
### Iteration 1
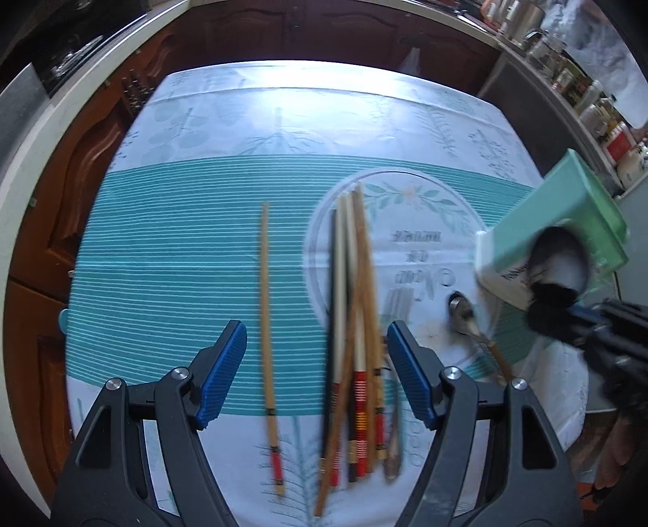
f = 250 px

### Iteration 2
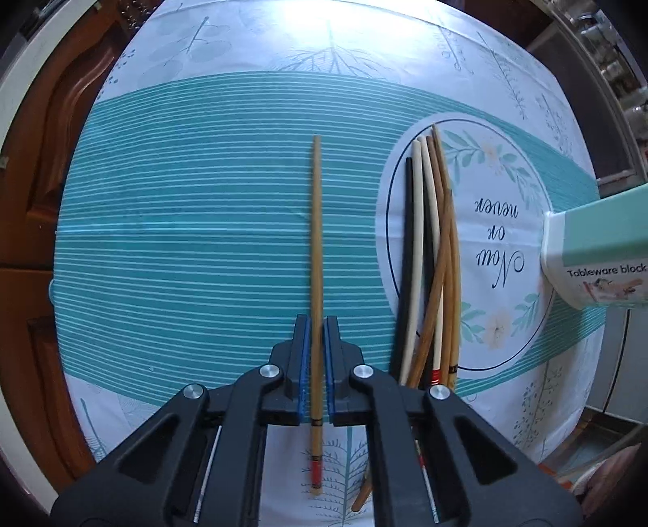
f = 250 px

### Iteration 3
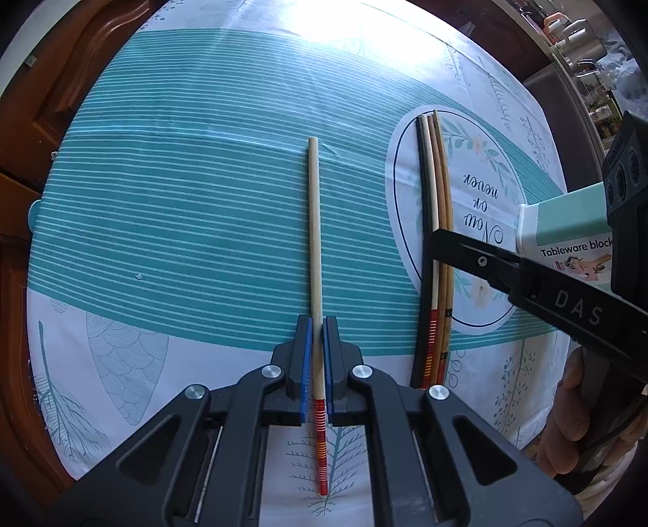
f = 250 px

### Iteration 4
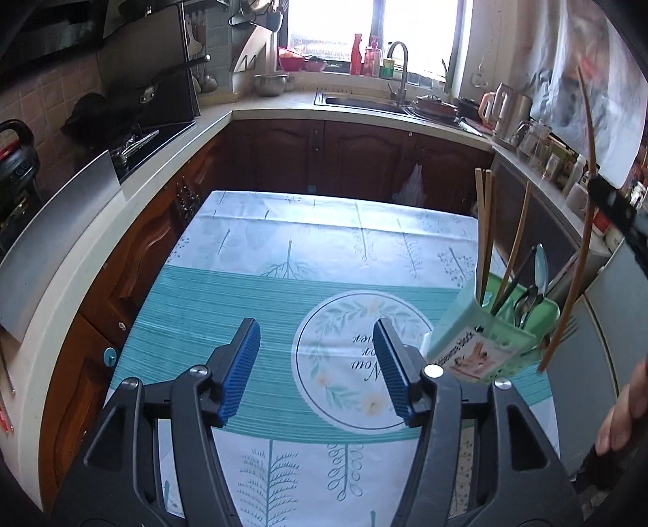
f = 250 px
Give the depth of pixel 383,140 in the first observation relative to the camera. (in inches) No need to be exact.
11
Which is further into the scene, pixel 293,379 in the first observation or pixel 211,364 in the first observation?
pixel 293,379 in the first observation
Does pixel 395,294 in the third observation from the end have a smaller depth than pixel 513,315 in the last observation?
yes
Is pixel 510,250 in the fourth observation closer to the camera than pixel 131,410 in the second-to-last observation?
no
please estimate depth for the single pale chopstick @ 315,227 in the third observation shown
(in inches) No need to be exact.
5
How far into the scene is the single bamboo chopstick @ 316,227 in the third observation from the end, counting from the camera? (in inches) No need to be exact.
5
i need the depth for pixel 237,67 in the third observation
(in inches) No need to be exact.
5
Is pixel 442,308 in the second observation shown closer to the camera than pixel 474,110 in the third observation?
yes
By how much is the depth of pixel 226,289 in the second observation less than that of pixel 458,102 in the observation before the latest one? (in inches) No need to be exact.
2
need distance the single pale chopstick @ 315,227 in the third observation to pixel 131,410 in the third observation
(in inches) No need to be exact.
6
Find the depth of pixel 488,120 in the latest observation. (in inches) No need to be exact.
36
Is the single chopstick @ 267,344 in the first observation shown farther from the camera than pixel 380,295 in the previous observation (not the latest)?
yes
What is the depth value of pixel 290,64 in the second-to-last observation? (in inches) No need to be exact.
6
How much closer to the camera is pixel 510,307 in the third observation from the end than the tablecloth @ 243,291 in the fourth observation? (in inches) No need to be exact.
8
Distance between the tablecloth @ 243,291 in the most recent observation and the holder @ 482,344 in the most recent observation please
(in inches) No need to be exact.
12
